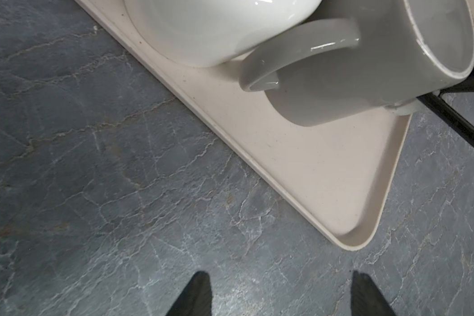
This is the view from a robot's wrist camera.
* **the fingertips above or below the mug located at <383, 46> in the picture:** Below
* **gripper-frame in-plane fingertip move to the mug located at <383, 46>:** Right 4.6 cm, then up 5.2 cm
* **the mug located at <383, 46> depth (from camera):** 13.6 cm
